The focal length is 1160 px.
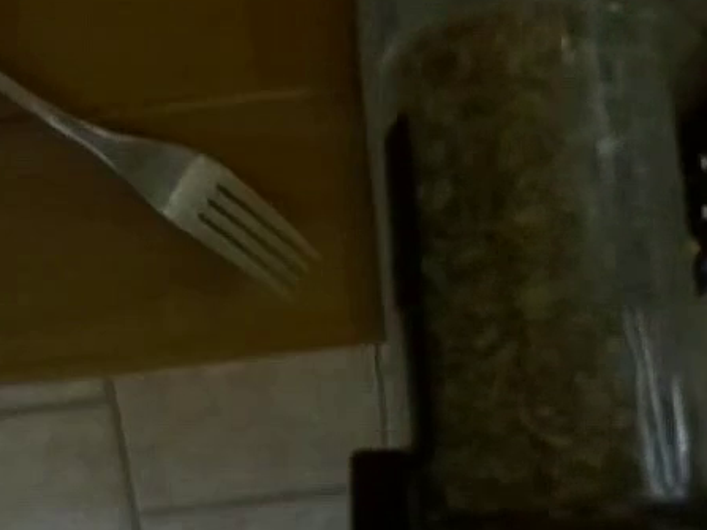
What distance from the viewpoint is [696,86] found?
1.108ft

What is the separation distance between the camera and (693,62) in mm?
335

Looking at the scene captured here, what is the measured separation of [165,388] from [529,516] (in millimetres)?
1135

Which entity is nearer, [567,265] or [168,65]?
[567,265]

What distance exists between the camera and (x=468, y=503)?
0.152 m

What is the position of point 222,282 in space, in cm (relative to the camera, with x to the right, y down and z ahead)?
(-4.0, 0.6, 35.5)

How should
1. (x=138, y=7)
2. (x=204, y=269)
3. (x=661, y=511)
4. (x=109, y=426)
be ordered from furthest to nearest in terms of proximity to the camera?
(x=109, y=426)
(x=204, y=269)
(x=138, y=7)
(x=661, y=511)

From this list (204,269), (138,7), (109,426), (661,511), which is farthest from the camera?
(109,426)

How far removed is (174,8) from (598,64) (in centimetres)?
19.1

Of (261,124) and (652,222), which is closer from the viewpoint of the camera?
(652,222)

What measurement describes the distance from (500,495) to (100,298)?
22.5cm

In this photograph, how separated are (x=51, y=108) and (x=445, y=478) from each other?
21.2 cm

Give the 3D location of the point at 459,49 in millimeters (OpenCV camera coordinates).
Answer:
(15, -29, 164)

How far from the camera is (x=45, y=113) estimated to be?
32.8 cm

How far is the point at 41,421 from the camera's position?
126.2 centimetres

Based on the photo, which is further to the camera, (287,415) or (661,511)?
(287,415)

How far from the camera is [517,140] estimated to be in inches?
6.27

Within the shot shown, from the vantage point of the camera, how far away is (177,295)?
0.356 meters

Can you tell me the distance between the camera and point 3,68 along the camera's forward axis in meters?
0.330

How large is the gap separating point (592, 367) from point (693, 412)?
0.016m

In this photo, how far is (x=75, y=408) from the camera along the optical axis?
4.131 feet

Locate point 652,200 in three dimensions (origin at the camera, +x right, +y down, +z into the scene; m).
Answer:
(0.041, -0.009, 0.161)

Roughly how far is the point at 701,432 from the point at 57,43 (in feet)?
0.761
